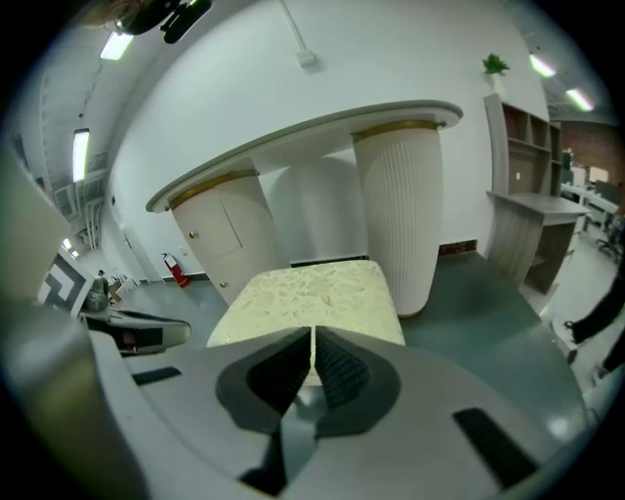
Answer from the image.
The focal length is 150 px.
Relative to the camera, the stool located at <312, 298> sits at a depth of 0.261 m.
Measured point to point, the stool located at <312, 298> and pixel <268, 260> are 0.364 m apart.
Between pixel <305, 165> and pixel <246, 231>, the distance is 0.512 m.
From the lens, pixel <246, 231> is about 0.497 m away.
Measured from the camera, the closer of pixel <194, 270> and pixel <286, 246> is pixel <286, 246>.
Pixel <305, 165> is farther from the camera than pixel <268, 260> by 0.171 m.
Pixel <283, 281> lies at a distance from pixel <194, 270> of about 1.768 m.
